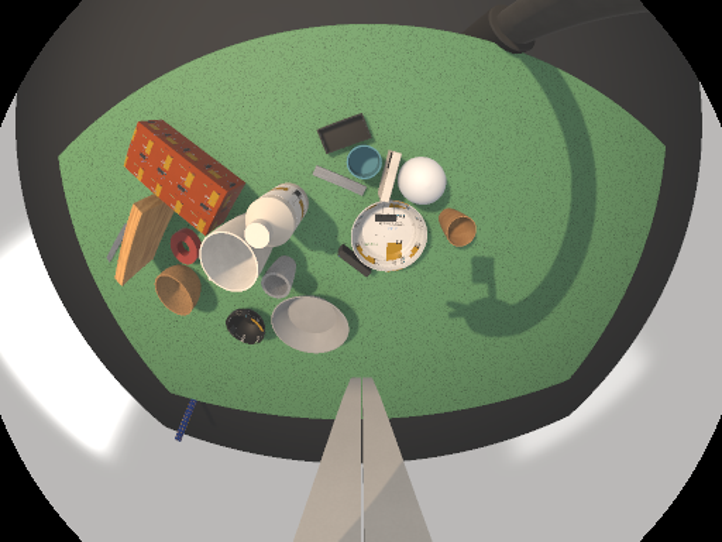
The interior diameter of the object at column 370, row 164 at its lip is 4.1 cm.
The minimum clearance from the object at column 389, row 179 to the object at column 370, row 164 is 0.9 cm.
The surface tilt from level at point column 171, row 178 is 0 degrees.
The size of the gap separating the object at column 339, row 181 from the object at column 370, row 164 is 1.1 cm.
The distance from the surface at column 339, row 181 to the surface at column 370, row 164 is 5.1 cm.
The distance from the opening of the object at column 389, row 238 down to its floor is 2.6 cm.
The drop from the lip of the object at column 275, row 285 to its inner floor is 6.2 cm.
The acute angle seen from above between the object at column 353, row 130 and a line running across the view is 20 degrees.
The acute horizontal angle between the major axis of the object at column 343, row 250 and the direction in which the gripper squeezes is 42 degrees.
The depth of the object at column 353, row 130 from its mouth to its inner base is 1.1 cm.
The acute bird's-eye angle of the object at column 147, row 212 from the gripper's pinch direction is 41 degrees.
